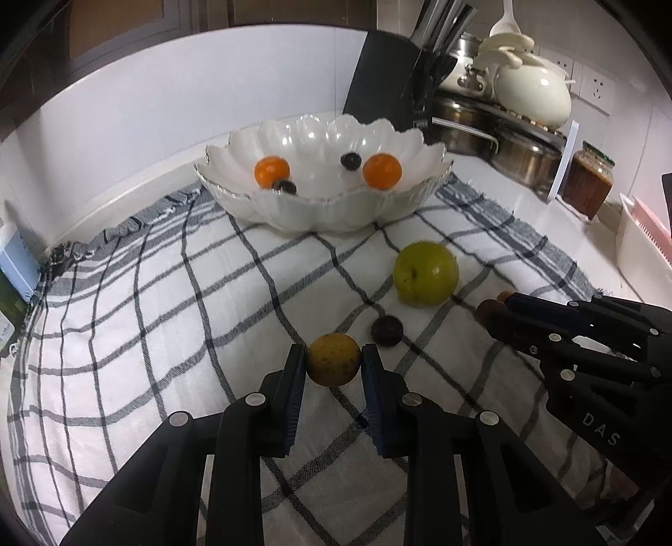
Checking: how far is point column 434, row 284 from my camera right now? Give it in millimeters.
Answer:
approx. 162 mm
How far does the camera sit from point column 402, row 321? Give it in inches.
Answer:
approx. 7.1 in
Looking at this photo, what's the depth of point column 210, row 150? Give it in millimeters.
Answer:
approx. 254 mm
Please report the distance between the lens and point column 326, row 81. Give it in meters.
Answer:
approx. 0.376 m
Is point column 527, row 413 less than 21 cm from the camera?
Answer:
yes
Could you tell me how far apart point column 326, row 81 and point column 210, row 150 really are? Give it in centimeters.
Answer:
approx. 28.8 cm
